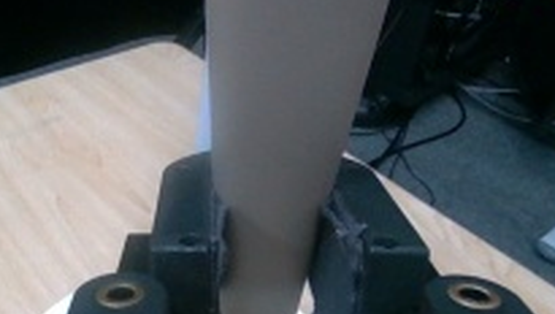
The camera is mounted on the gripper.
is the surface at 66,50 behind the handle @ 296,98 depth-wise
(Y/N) Y.
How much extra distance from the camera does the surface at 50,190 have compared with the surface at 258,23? 15.3 inches farther.
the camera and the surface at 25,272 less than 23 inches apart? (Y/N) Y.
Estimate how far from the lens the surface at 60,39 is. Depth: 60.9 inches.
